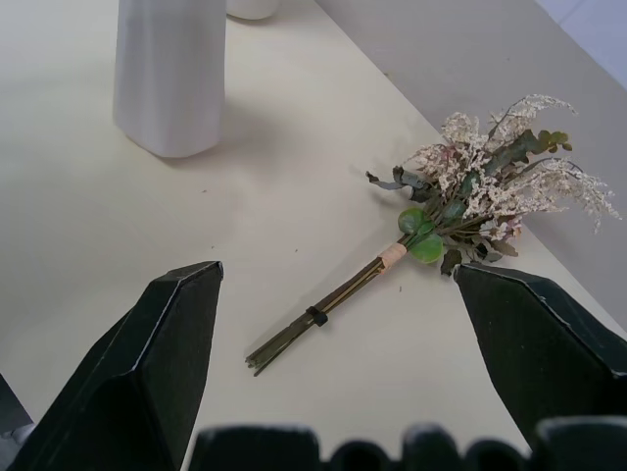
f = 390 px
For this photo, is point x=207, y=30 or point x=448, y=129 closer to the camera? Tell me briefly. Point x=207, y=30 is the nearer one.
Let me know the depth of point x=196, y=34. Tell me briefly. Somewhere near 20.9 cm.
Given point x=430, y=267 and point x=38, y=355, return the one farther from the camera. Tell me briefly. Probably point x=430, y=267.
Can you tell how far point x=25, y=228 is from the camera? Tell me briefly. Roughly 23.8 cm from the viewpoint.
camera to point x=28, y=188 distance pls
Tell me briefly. Estimated at 24.8 cm.
